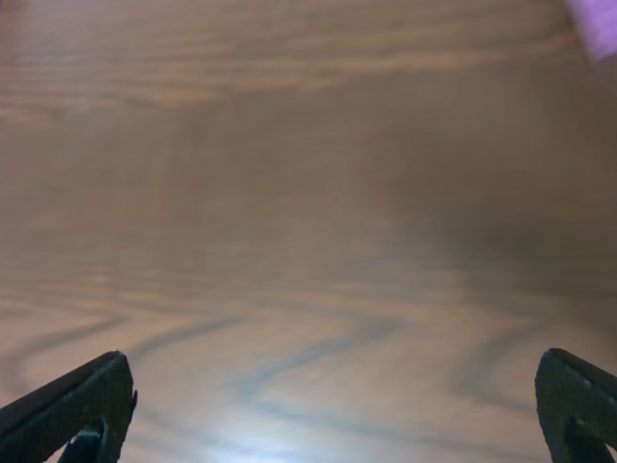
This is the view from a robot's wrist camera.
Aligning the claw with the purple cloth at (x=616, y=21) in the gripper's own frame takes 18.3 cm to the right and 8.3 cm up.
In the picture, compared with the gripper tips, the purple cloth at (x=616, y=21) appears higher.
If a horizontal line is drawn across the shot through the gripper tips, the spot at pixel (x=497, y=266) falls above it.
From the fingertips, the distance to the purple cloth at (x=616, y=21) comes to 30.1 cm.
